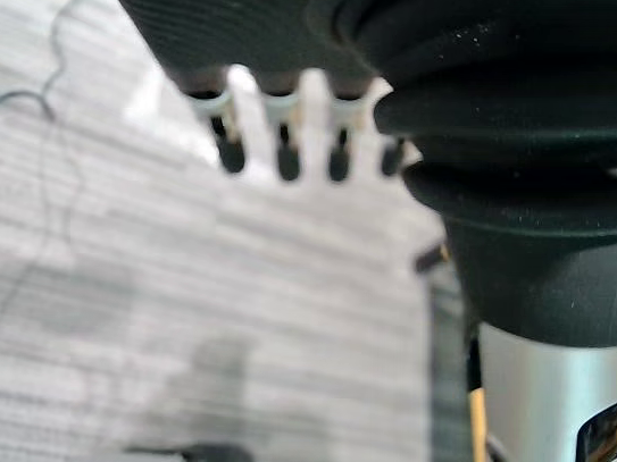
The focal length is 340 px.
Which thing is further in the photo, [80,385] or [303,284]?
[303,284]

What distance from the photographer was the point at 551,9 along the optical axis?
4.2cm

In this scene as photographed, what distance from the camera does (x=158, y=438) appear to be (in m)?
0.438

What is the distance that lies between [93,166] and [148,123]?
145mm

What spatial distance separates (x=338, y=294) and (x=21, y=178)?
0.563 m

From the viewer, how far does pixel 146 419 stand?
44.3 centimetres

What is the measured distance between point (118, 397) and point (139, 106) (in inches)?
20.92

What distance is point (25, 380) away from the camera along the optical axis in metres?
0.408

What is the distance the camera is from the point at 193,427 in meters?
0.462

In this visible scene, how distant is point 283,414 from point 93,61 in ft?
2.462

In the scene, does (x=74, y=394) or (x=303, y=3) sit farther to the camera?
(x=74, y=394)

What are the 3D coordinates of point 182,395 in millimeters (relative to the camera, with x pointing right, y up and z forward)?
(-181, -238, 475)

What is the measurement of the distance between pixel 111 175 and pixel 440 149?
25.20 inches

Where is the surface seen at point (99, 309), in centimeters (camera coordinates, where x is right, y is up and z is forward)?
(-30.3, -11.4, 48.0)

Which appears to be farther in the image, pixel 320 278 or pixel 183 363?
pixel 320 278

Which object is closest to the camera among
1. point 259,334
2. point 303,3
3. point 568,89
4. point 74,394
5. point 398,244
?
point 568,89

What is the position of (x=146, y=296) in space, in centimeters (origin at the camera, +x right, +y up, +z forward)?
(-25.1, -10.3, 51.5)

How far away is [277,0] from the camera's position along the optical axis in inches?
2.63

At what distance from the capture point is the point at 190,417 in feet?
1.529

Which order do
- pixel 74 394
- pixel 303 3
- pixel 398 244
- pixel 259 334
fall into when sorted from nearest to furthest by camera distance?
pixel 303 3, pixel 74 394, pixel 259 334, pixel 398 244

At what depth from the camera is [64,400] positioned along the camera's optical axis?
0.416 m

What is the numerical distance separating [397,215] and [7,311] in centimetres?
76.5

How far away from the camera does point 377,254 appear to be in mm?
761
